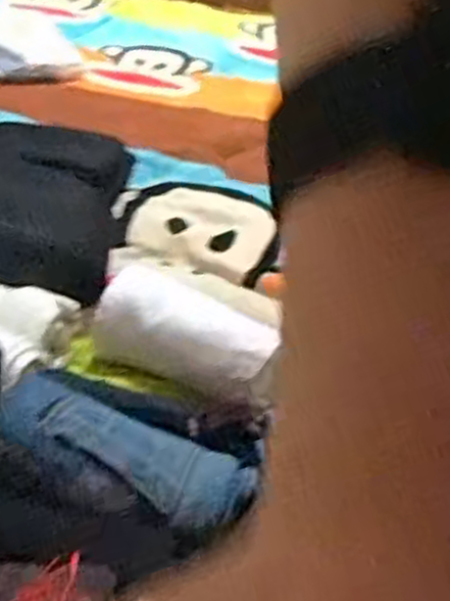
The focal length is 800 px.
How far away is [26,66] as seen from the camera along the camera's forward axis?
1.478 meters

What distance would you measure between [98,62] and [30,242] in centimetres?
58.8

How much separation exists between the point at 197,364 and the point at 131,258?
244 millimetres

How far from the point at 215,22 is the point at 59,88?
1.699 ft

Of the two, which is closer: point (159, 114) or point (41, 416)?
point (41, 416)

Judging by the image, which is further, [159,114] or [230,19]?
[230,19]

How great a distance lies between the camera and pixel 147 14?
1.813 meters

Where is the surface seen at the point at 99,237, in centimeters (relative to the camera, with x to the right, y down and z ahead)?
(-18.7, -9.3, 118.2)

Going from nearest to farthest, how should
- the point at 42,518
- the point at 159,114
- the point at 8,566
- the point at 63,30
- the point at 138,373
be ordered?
the point at 8,566 → the point at 42,518 → the point at 138,373 → the point at 159,114 → the point at 63,30

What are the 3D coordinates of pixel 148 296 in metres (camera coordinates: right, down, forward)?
(-0.090, -0.004, 0.942)

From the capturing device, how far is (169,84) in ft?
5.145

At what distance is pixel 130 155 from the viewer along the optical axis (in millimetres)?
1267

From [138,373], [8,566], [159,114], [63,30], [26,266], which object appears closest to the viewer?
[8,566]

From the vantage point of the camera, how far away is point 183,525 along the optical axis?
69.7cm

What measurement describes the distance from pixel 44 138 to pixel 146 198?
0.641ft

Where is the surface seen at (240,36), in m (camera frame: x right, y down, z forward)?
(0.037, -0.594, 1.764)

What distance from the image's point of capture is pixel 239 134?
1436mm

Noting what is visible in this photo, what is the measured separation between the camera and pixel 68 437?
725 mm

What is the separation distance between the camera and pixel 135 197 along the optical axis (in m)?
1.225

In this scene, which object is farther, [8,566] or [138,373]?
[138,373]

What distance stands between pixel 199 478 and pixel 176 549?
6.5 centimetres

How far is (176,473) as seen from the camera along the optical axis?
72.3cm

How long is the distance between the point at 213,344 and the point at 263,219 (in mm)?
333
